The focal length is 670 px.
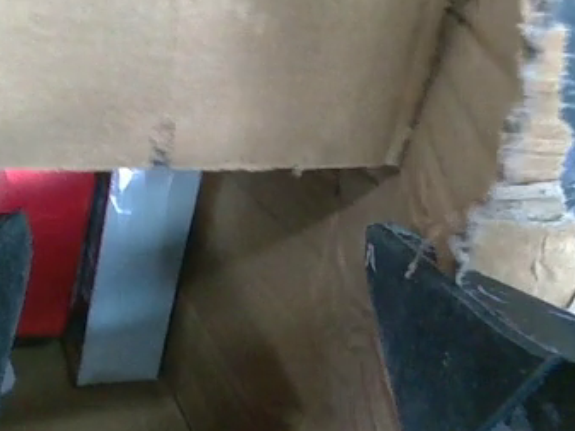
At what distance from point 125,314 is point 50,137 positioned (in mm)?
181

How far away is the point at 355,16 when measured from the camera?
140 millimetres

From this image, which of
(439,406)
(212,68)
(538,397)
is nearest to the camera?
(538,397)

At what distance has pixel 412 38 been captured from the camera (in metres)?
0.149

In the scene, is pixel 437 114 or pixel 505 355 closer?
pixel 505 355

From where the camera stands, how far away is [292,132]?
149 mm

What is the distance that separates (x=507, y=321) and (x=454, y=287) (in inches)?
0.57

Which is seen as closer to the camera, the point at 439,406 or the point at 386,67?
the point at 439,406

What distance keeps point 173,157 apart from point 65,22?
36mm

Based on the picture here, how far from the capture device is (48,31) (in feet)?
0.378

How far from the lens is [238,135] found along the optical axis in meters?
0.143

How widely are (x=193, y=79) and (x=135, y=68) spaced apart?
0.012 m

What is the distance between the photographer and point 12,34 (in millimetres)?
113

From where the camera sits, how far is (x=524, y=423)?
8.1cm

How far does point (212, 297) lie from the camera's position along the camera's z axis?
0.277 m

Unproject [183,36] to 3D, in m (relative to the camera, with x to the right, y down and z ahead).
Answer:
(-0.020, -0.035, 0.126)

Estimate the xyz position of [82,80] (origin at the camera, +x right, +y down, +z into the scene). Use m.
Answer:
(-0.039, -0.026, 0.122)
